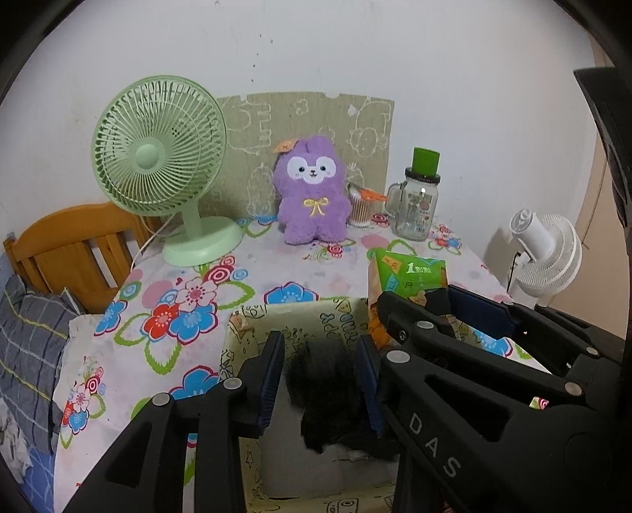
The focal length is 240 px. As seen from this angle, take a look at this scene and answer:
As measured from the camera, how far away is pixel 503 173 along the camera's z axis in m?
0.534

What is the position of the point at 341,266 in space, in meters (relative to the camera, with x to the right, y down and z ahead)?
(0.036, -0.015, 0.396)

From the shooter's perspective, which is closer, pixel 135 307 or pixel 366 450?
pixel 366 450

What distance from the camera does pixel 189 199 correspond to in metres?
0.315

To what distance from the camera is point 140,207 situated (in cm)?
28.2

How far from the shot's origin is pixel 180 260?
1.277ft

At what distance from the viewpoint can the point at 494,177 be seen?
21.34 inches

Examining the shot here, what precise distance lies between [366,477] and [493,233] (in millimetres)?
823

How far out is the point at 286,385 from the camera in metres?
0.217

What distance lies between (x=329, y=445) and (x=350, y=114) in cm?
55.6

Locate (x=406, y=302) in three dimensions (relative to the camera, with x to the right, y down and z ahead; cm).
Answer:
(4.3, 1.3, 11.3)

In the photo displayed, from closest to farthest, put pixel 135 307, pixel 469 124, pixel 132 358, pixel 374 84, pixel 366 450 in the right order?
1. pixel 366 450
2. pixel 132 358
3. pixel 135 307
4. pixel 374 84
5. pixel 469 124

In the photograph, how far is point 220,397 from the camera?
6.8 cm

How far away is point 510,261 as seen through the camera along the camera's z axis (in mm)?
756

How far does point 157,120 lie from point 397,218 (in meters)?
0.453

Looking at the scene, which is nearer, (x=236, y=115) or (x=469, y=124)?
(x=236, y=115)

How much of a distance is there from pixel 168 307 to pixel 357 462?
0.317 m
